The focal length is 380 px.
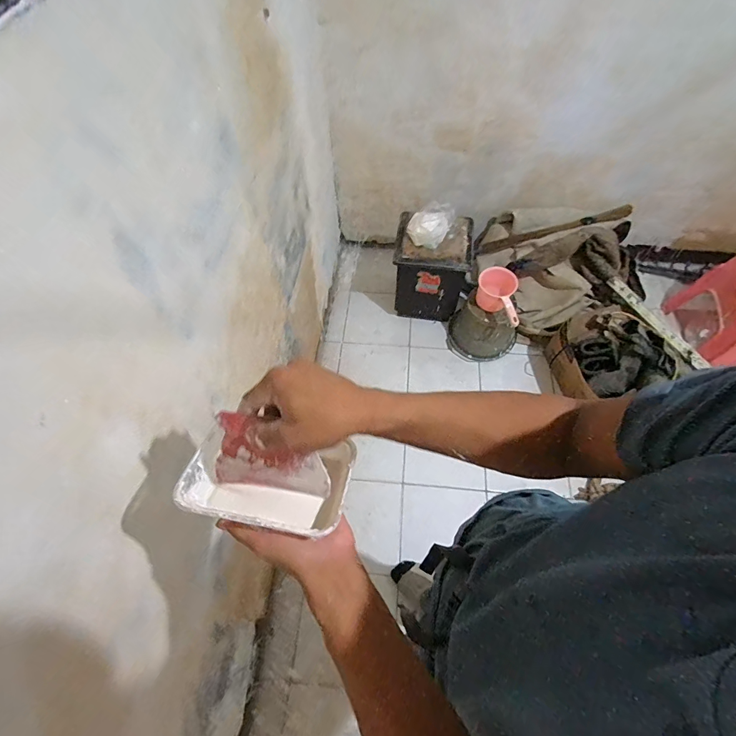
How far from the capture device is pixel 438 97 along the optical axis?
4.352ft

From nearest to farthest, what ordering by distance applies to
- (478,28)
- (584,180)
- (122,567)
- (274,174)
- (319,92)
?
(122,567), (274,174), (478,28), (319,92), (584,180)

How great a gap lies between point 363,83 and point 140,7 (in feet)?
3.478

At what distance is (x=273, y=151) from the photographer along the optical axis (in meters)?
0.933

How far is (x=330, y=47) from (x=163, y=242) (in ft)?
3.648

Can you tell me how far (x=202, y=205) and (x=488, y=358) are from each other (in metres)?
1.257

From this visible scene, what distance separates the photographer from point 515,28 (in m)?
1.073

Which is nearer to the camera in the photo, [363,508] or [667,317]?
[363,508]

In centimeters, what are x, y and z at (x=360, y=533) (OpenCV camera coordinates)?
(-2.6, 54.7, 126.1)

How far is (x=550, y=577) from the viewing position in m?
0.378

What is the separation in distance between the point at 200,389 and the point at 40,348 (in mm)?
304

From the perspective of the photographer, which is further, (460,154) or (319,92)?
(460,154)

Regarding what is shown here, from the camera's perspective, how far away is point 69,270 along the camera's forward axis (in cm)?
38.4

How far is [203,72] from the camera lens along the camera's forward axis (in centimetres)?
61.6

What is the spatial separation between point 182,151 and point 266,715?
1331mm

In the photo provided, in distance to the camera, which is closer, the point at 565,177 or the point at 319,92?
the point at 319,92

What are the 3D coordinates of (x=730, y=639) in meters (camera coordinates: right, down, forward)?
(0.281, 0.211, 0.297)

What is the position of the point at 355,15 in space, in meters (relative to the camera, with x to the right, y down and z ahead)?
(-0.038, -1.049, 1.139)

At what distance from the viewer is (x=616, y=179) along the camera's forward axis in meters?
1.468

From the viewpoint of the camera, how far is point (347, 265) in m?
1.899

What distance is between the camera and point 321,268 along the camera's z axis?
166.0cm

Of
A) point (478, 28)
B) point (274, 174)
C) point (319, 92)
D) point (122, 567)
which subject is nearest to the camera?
point (122, 567)

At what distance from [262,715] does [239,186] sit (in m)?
1.315
